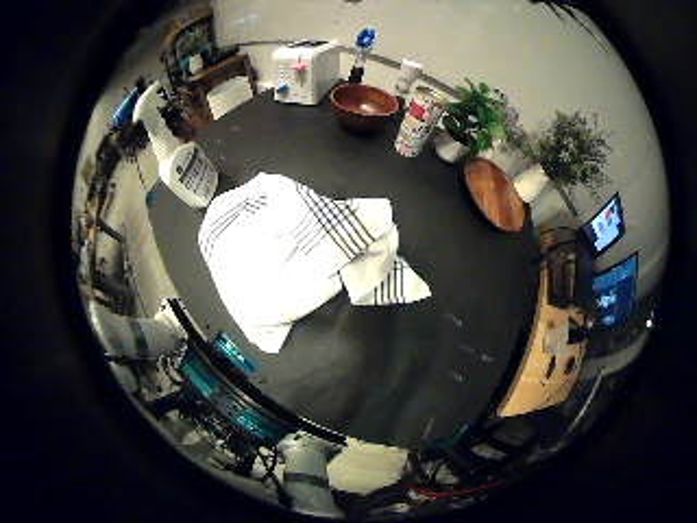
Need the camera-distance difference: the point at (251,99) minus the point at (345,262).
Estimated 194 millimeters.

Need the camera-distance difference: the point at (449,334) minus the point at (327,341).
Estimated 37 millimeters.

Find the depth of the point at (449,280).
About 310 millimeters from the camera.

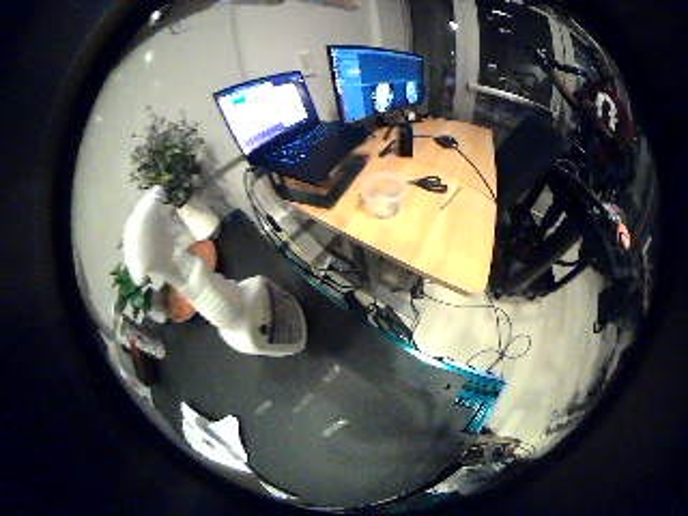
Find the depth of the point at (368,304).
About 936 millimeters from the camera.

